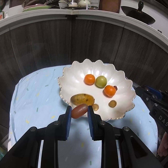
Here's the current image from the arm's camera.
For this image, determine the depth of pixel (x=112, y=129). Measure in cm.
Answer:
Roughly 6 cm
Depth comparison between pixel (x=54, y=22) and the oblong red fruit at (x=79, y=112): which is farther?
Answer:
Pixel (x=54, y=22)
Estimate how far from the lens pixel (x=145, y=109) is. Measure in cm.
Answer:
Roughly 27 cm
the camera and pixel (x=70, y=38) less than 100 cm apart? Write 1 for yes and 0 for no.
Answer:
1
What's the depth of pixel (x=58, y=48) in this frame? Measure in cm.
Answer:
Roughly 53 cm
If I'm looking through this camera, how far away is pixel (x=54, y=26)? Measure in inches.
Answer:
Roughly 15 in
